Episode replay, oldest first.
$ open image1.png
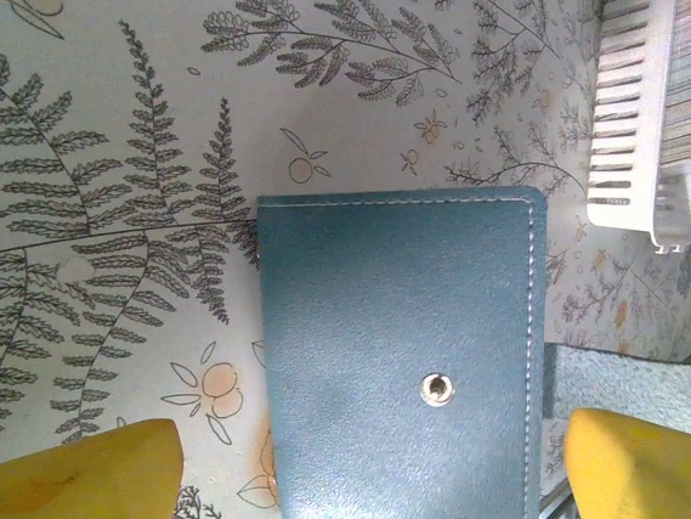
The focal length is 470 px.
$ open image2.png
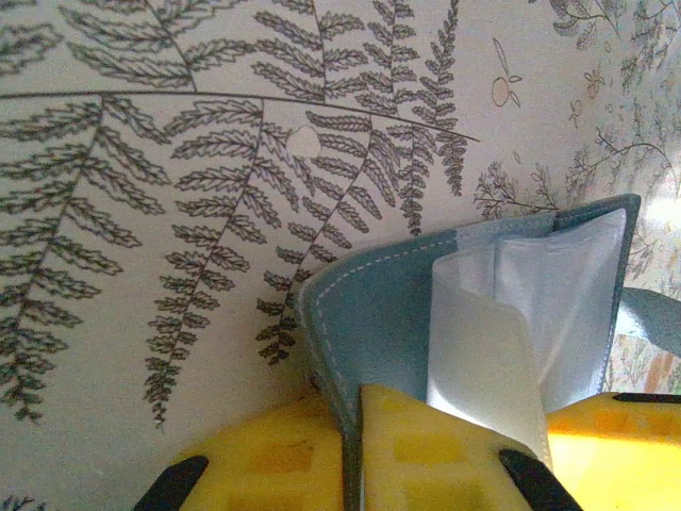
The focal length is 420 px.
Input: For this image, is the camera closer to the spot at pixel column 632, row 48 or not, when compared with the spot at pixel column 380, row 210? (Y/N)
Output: N
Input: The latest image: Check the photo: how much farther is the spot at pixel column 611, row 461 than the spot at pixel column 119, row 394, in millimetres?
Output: Seen from the camera, the spot at pixel column 611, row 461 lies further off than the spot at pixel column 119, row 394 by about 45 millimetres.
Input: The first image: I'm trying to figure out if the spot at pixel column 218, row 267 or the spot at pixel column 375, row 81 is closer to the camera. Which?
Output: Of the two, the spot at pixel column 218, row 267 and the spot at pixel column 375, row 81, the one nearest the camera is the spot at pixel column 218, row 267.
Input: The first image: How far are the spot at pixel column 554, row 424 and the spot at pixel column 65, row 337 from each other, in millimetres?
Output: Between the spot at pixel column 554, row 424 and the spot at pixel column 65, row 337, the distance is 277 millimetres.
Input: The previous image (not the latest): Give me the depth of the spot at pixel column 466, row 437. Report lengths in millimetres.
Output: Measured from the camera, the spot at pixel column 466, row 437 is 125 millimetres away.
